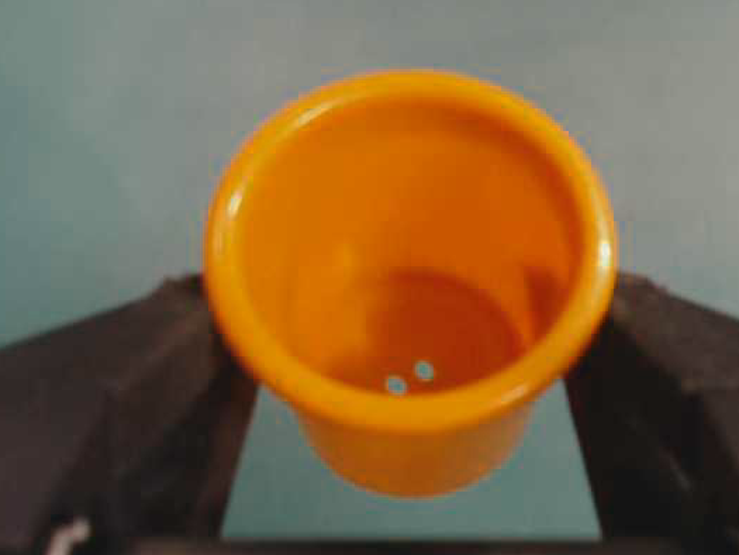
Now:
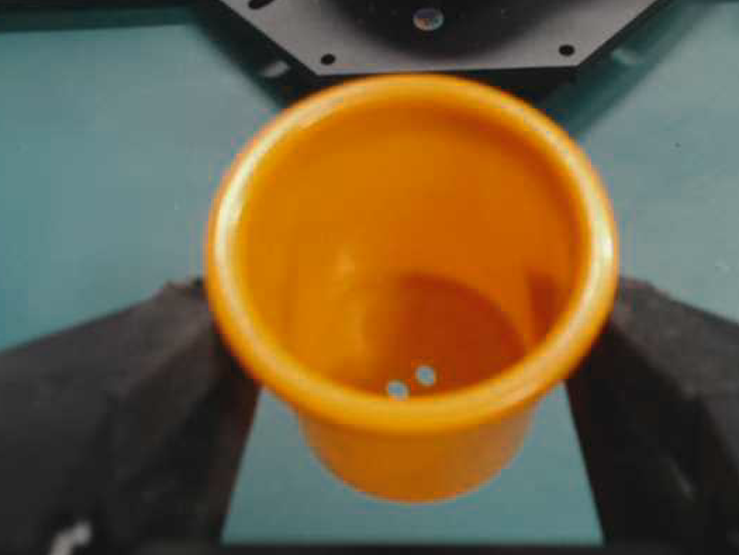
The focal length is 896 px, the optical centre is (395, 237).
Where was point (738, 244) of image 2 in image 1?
[692, 153]
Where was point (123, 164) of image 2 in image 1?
[201, 101]
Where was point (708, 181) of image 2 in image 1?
[669, 108]
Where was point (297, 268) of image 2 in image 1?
moved
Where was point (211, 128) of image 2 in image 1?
[272, 75]
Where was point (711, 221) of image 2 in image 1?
[671, 137]
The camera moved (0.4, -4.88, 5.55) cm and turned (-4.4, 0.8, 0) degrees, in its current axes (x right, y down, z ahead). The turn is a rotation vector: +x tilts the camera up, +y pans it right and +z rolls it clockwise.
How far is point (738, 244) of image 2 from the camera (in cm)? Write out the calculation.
Same point in image 1: (692, 153)
Lens distortion: small
Without the rotation = (692, 153) rotated by (4.4, -0.8, 0) degrees = (681, 83)
Disparity in y = 83 - 244 = -161 px
Pixels from centre = 83 - 237 = -154 px
Depth = (focal length * move down - pixels from centre * move ahead) / disparity = (896 * (-4.88) - (-154) * 5.55) / (-161) = (-4372.48 - (-854.7)) / (-161) = -3517.78 / (-161) = 21.8 cm
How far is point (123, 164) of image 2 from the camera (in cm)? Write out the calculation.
Same point in image 1: (201, 101)
Lens distortion: small
Without the rotation = (201, 101) rotated by (4.4, -0.8, 0) degrees = (185, 29)
Disparity in y = 29 - 164 = -135 px
Pixels from centre = 29 - 237 = -208 px
Depth = (focal length * move down - pixels from centre * move ahead) / disparity = (896 * (-4.88) - (-208) * 5.55) / (-135) = (-4372.48 - (-1154.4)) / (-135) = -3218.08 / (-135) = 23.8 cm
